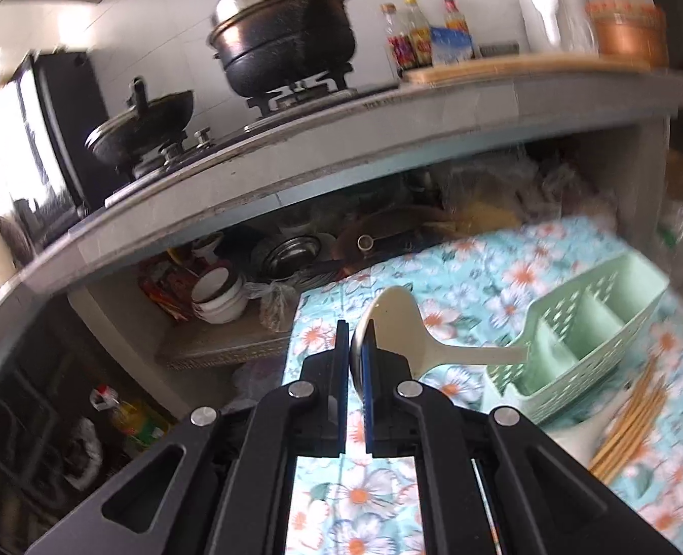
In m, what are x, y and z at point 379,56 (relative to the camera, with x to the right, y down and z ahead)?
(0.107, -0.648, 0.744)

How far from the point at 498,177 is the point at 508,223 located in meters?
0.163

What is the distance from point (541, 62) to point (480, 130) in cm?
15.4

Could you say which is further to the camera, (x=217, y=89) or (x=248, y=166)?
(x=217, y=89)

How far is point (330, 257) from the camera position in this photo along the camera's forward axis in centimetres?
74.0

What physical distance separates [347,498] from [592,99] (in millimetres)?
630

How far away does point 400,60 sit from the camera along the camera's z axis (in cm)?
71.2

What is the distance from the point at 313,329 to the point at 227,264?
0.438 m

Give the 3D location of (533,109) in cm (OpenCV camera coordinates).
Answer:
(27.4, -23.5, 33.4)

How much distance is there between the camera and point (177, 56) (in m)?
0.714

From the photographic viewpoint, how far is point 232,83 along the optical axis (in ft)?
1.568

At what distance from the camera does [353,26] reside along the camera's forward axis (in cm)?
68.8

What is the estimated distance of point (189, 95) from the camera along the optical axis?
0.600m

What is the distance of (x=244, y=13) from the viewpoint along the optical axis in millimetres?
360

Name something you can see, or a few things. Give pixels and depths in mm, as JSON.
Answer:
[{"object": "floral cloth", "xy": [353, 493], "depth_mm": 246}, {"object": "green utensil caddy", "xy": [592, 330], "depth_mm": 216}, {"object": "cream rice paddle", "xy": [406, 336], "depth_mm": 144}]

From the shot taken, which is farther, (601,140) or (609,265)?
(601,140)

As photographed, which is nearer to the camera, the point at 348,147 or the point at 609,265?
the point at 609,265

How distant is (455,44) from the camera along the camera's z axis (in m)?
0.629
